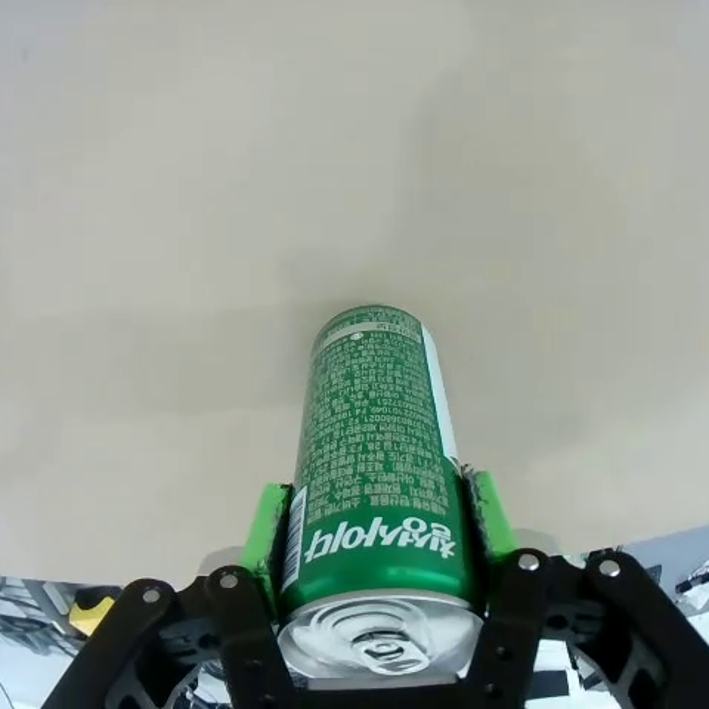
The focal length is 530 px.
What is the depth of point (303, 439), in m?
0.166
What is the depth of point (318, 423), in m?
0.164
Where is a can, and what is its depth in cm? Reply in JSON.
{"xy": [380, 587], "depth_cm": 10.6}
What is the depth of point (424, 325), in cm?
21.9
